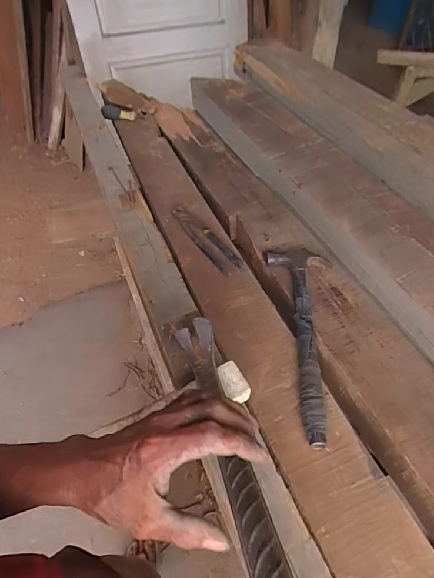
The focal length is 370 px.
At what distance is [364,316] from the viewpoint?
581mm

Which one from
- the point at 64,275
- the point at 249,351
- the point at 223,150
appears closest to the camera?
the point at 249,351

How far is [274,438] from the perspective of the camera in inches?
18.72

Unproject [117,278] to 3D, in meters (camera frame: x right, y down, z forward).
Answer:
(-0.447, -0.049, 1.647)

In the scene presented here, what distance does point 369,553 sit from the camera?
0.39 metres

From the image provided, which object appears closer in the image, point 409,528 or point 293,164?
point 409,528

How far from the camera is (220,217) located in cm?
76.9

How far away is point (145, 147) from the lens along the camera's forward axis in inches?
36.43

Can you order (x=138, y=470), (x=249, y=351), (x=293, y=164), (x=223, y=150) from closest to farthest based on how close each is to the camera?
(x=138, y=470) → (x=249, y=351) → (x=293, y=164) → (x=223, y=150)

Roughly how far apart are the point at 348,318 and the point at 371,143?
1.150ft

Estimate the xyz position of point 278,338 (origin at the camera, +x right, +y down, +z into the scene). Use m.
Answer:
(0.095, 0.077, 0.564)

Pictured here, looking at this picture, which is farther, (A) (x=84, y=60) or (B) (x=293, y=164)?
(A) (x=84, y=60)

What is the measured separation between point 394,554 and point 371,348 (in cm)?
25.2

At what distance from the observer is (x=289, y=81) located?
92.8 centimetres

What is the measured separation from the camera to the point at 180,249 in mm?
708

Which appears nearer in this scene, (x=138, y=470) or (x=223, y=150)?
(x=138, y=470)

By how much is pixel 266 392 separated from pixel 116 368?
1019 mm

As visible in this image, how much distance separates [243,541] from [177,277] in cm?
40.8

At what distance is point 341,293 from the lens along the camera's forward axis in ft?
2.01

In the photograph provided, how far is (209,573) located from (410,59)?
2.03 m

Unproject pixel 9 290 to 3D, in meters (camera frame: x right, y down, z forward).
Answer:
(-0.920, 0.007, 1.621)

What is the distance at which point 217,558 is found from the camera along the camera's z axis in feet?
3.51

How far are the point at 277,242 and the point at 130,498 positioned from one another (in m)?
0.52
